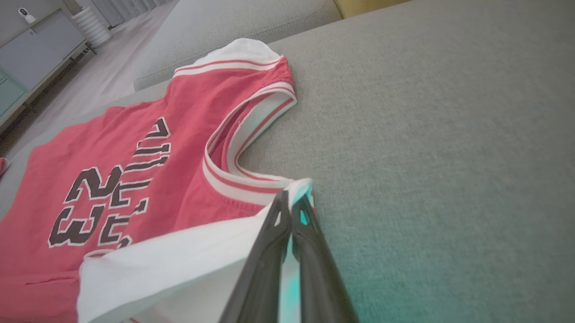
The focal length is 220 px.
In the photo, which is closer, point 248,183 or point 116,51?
point 248,183

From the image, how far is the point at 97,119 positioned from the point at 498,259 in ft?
1.500

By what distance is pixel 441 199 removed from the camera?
0.447ft

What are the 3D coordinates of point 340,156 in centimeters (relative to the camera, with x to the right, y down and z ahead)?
(4.1, -1.8, 17.1)

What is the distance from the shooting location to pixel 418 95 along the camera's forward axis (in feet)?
0.602

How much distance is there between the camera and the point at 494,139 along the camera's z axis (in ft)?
0.480

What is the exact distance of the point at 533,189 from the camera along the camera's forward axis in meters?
0.125

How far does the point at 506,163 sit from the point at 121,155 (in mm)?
347

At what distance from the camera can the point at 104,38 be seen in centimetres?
259.1

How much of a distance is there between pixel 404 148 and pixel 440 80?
0.084m

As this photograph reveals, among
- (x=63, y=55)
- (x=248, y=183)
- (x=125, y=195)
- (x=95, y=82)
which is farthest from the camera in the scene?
(x=63, y=55)

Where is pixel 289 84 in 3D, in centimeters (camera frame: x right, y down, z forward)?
(0.2, -9.3, 21.6)

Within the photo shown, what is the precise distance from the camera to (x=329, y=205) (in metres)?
0.154

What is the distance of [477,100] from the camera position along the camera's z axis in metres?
0.167

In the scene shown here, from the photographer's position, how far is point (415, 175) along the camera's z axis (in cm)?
14.8

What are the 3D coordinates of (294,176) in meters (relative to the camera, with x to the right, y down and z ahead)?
(0.005, -0.002, 0.172)

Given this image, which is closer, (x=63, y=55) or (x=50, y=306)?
(x=50, y=306)

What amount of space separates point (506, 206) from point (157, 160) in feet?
0.879

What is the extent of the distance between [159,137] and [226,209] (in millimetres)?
124

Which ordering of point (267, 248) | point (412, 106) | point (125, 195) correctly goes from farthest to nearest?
point (125, 195), point (412, 106), point (267, 248)

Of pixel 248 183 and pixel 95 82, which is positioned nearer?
pixel 248 183

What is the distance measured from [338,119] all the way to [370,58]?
3.65 inches

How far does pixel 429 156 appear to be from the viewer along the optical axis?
152mm
